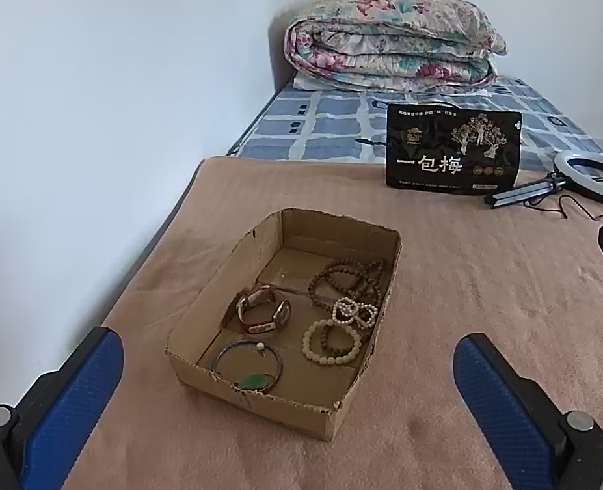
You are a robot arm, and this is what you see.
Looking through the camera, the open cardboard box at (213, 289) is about 41.2 cm away.
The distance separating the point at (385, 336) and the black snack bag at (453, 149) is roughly 36.0 cm.
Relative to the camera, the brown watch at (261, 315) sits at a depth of 44.5 cm.
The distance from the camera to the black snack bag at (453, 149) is 61.9 cm.
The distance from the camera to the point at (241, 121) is 97.0 cm.
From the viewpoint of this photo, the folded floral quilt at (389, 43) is 114.9 cm away.
